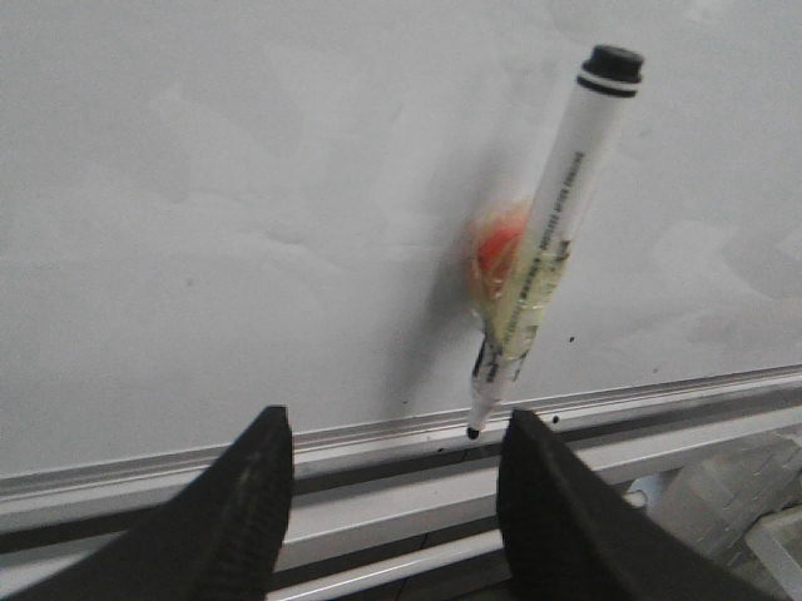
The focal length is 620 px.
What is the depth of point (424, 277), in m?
0.204
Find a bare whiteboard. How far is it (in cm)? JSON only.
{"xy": [243, 184], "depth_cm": 15.9}
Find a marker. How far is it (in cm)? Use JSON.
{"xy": [608, 78], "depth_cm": 15.3}
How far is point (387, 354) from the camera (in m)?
0.220
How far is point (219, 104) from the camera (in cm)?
14.5
